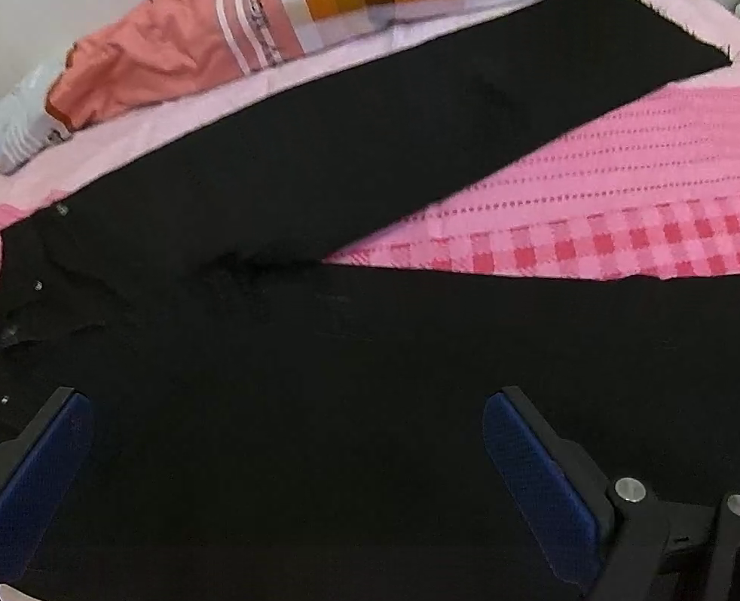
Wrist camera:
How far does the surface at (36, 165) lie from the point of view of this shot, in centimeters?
roughly 49.3 centimeters
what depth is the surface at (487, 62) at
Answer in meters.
roughly 0.375 meters
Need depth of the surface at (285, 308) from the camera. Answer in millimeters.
roughly 256 millimeters
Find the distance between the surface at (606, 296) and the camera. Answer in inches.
roughly 9.2 inches
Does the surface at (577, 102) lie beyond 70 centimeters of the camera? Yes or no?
no
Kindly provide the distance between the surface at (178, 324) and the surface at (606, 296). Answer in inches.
roughly 10.0 inches
